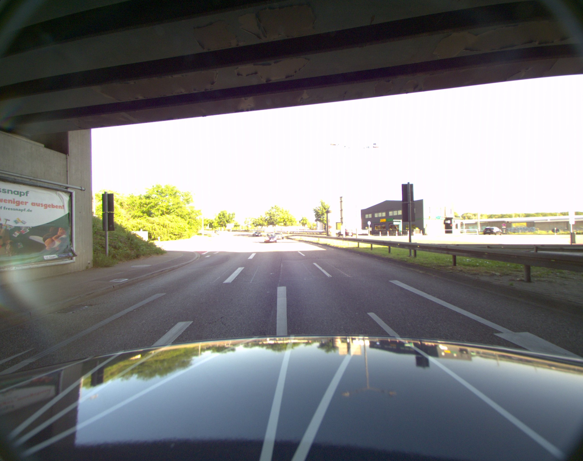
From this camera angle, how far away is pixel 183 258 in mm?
13826

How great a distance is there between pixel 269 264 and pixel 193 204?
2203 inches

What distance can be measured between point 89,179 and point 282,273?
8.93 m

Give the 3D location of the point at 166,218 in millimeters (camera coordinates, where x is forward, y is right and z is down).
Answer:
(44396, -27347, -3154)

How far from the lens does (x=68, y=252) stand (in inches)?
294

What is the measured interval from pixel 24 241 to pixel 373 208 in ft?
183

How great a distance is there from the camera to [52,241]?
7.06 meters

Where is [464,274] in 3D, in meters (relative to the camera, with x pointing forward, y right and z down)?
(6.19, 5.20, 1.26)

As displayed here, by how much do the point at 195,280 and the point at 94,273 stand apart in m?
4.49

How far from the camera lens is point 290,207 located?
52424mm

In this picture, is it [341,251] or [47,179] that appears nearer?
[47,179]

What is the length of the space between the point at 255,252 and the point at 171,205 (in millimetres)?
44966

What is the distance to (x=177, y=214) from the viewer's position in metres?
52.2

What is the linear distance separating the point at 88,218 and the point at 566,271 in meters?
14.4

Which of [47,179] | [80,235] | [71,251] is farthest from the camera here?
[80,235]

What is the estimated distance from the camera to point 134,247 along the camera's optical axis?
522 inches

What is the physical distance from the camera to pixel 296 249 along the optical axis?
1832 centimetres

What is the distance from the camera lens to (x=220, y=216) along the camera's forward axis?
185 ft

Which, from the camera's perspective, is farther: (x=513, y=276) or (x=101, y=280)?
(x=101, y=280)

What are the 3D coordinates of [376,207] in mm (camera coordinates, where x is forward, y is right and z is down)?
(52524, 21467, -6353)

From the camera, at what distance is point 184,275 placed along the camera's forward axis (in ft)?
28.9

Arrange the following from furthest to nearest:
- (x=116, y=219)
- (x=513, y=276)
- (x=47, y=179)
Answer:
(x=116, y=219) > (x=47, y=179) > (x=513, y=276)

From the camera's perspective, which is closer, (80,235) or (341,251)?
(80,235)
